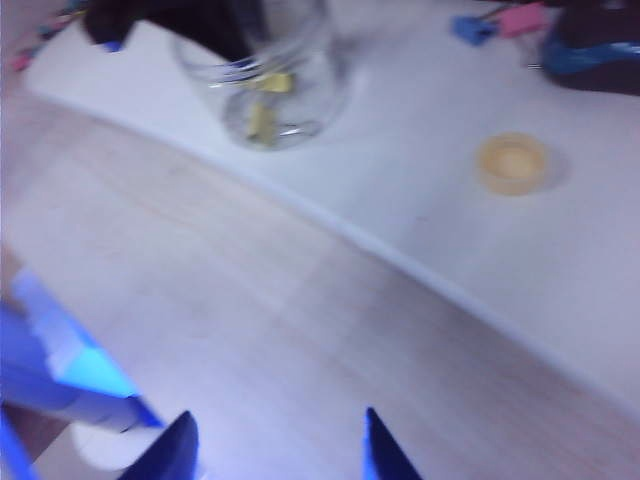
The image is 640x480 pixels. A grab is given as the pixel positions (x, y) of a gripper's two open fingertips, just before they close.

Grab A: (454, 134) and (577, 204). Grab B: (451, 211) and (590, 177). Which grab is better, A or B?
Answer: A

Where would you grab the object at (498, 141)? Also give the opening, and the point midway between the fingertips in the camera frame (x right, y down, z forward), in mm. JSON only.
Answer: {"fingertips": [[455, 168], [568, 166]], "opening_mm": 55, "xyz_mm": [97, -37, 240]}

